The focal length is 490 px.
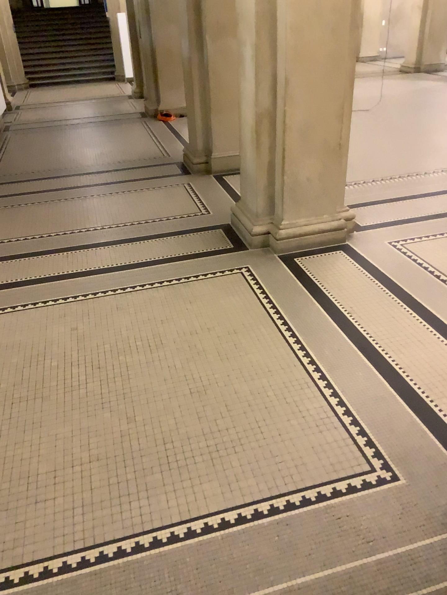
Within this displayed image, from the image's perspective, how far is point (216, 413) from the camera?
2885 millimetres

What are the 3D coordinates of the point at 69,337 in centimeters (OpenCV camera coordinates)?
(-113, 34, 365)

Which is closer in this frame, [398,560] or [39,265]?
[398,560]

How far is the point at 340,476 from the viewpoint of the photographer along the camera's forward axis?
96.7 inches

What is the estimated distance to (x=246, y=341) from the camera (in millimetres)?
3496

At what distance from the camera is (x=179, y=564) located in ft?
6.86

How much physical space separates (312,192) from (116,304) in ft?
6.70

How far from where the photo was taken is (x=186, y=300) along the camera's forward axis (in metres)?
4.05

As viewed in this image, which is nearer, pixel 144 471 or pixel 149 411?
pixel 144 471

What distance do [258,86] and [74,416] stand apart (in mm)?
3022

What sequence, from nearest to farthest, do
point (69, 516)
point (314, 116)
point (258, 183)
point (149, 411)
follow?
point (69, 516) → point (149, 411) → point (314, 116) → point (258, 183)

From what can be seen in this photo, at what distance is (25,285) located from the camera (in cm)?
438

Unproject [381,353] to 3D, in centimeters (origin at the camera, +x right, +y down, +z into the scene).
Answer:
(106, 42, 328)

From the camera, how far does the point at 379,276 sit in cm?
420

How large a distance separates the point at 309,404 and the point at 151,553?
4.02 ft

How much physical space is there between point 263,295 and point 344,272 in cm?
81

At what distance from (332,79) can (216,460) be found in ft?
10.5

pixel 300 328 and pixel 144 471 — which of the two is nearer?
pixel 144 471

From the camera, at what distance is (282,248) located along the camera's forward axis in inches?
185

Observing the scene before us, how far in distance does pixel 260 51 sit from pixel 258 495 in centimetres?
339

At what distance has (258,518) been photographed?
2.28 metres

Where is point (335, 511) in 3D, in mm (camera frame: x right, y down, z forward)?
(523, 1024, 2281)

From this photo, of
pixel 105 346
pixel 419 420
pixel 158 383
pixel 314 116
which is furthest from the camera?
pixel 314 116
